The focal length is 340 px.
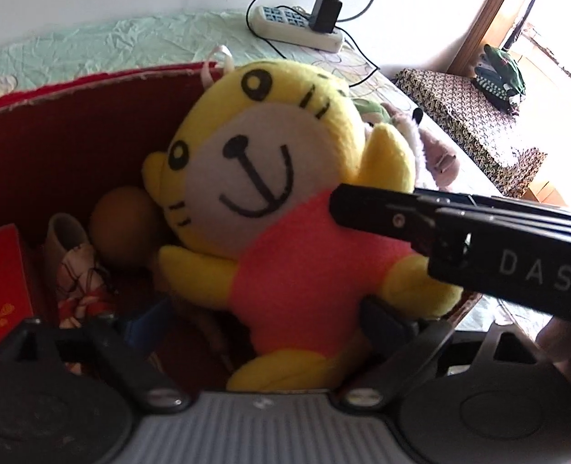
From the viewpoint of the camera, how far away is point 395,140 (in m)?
0.14

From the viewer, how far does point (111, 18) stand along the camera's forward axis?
0.44 meters

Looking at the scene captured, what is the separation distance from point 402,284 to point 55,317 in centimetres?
19.9

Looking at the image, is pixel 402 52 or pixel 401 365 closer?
pixel 401 365

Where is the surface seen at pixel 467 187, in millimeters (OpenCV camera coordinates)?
(266, -63, 443)

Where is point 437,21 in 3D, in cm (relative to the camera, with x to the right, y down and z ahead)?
(55.1, -73.3, 94.5)

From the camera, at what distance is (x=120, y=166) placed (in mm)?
197

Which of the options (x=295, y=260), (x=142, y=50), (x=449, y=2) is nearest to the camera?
(x=295, y=260)

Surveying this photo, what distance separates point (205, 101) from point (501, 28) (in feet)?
5.30

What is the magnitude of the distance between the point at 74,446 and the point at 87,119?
17.2 cm

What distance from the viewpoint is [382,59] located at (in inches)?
38.19

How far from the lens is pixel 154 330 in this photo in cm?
11.4

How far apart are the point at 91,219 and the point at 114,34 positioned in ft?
1.29

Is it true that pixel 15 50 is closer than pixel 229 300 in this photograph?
No

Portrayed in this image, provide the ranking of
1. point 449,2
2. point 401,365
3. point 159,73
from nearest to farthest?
point 401,365 → point 159,73 → point 449,2

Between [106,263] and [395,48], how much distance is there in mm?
1091

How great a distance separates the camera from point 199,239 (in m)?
0.16

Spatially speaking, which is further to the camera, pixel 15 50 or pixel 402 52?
pixel 402 52

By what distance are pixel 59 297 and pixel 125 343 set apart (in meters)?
0.13

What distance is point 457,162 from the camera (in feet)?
0.94

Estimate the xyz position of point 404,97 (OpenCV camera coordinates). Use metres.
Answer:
(0.216, -0.237, 0.549)

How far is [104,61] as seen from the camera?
1.208 feet

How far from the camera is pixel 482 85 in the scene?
1174 mm
